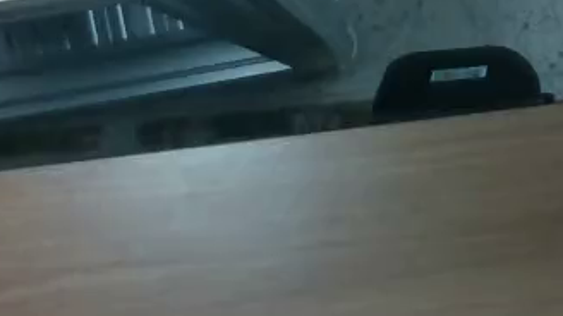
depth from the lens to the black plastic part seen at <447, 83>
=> Roughly 83.5 cm.
